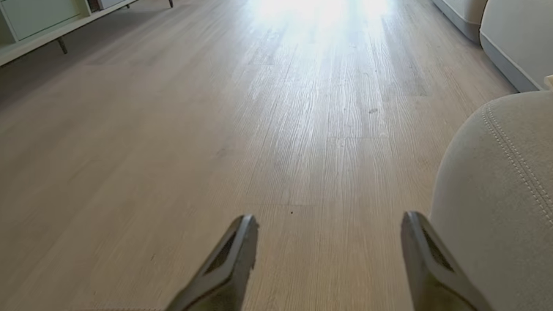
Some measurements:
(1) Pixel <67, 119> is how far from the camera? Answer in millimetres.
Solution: around 1297 millimetres
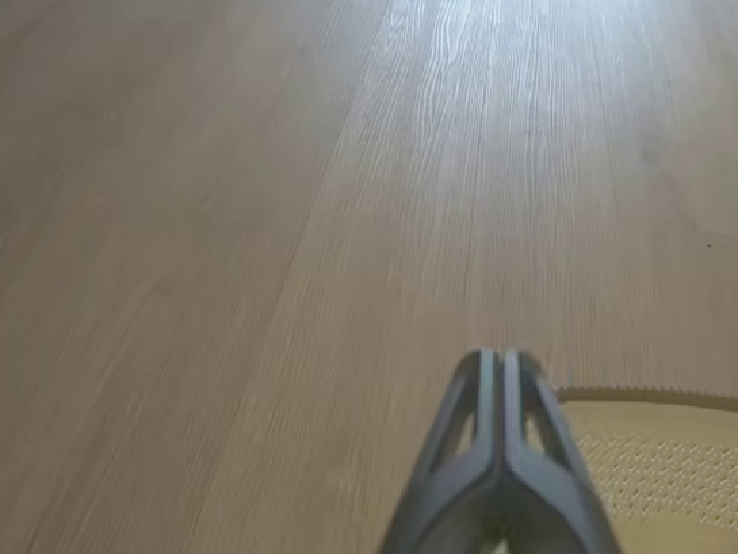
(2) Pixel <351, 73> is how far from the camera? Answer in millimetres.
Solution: around 1013 millimetres
